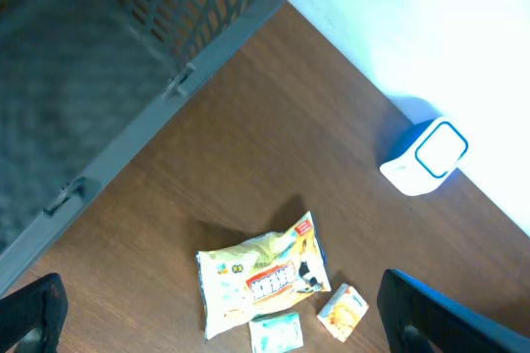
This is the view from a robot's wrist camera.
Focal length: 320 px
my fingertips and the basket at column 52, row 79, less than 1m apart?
yes
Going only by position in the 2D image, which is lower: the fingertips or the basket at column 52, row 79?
the fingertips
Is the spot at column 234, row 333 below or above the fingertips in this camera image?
below
